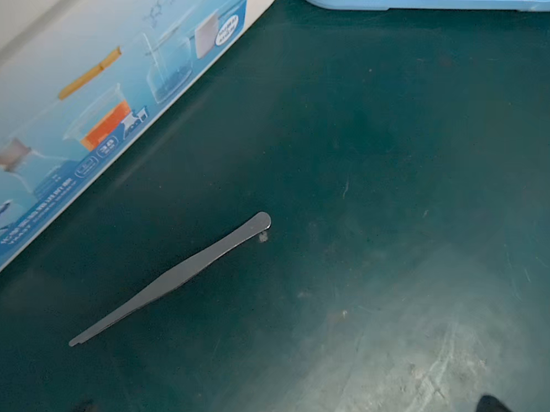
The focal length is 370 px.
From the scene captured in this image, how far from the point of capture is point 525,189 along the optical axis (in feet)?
0.78

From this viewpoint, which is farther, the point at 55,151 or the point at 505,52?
the point at 505,52

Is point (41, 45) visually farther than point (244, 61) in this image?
No

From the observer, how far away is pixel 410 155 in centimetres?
23.3

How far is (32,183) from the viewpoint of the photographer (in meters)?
0.16

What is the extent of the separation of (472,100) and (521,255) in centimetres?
9.8

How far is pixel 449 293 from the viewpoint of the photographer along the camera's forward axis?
221mm

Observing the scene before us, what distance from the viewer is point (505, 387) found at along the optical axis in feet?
0.71

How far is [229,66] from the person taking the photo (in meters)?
0.23

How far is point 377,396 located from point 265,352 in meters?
0.07

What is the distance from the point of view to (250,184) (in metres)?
0.22

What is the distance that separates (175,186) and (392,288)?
139mm

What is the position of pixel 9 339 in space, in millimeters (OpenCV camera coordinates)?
(-136, 64, 195)

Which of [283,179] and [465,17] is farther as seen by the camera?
[465,17]

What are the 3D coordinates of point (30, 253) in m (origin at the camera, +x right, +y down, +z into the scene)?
(-0.130, 0.024, 0.202)

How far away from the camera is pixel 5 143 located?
0.13m

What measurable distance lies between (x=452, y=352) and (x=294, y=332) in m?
0.09

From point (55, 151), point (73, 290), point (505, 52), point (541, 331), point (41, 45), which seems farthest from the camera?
point (505, 52)

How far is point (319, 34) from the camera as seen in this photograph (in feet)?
0.79

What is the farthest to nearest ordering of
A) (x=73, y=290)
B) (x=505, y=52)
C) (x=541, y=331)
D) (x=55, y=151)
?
(x=505, y=52)
(x=541, y=331)
(x=73, y=290)
(x=55, y=151)

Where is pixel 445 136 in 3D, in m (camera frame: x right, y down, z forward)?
(0.111, -0.041, 0.238)

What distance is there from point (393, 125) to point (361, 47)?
54mm

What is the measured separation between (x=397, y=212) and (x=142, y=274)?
15.2 centimetres
